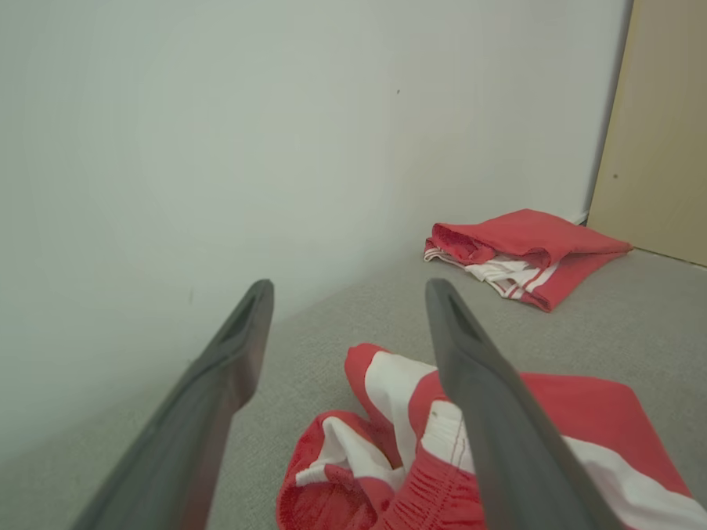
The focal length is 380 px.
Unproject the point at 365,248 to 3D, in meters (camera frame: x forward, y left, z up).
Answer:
(0.661, -0.020, 0.029)

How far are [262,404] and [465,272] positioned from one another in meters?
0.300

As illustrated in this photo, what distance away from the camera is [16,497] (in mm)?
220

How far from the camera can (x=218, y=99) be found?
1.433 feet

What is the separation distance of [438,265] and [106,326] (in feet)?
1.341

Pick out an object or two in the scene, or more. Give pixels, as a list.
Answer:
- garment (590, 409)

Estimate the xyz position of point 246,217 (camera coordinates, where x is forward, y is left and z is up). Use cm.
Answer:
(50.1, 14.2, 6.3)

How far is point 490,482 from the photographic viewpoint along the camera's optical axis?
2.67 inches

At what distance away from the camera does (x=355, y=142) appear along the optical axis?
584mm

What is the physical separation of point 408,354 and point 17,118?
409mm

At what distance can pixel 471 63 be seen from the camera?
0.702 m

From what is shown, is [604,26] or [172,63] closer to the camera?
[172,63]

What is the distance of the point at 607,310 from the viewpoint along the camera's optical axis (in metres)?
0.389

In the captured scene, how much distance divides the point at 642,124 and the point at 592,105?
142 mm

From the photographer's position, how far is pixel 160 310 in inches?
18.09

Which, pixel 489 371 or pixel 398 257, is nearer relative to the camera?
pixel 489 371

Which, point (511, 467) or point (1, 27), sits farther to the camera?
point (1, 27)

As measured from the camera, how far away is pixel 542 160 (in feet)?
3.233
